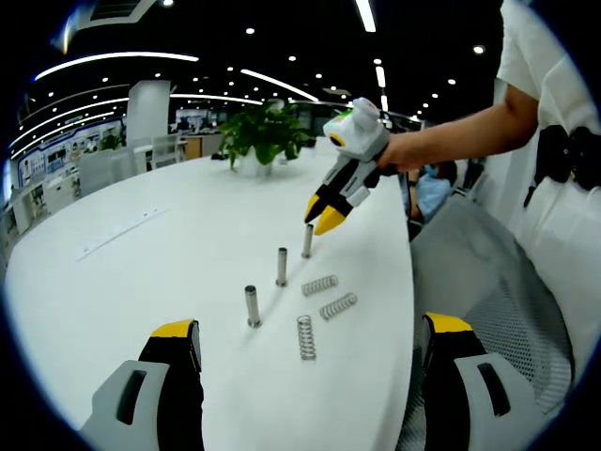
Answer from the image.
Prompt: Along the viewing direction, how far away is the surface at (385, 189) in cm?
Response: I'd say 82.7 centimeters.

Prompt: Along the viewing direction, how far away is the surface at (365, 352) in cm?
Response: I'd say 18.7 centimeters.

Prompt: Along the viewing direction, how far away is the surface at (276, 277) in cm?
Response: I'd say 28.6 centimeters.

